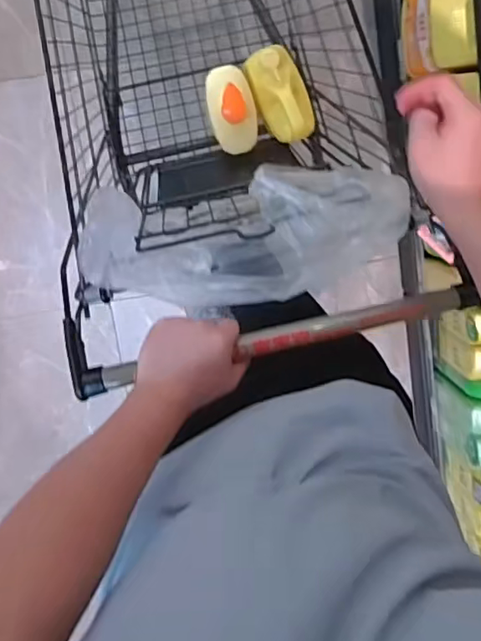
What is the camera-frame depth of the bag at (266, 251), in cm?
65.4
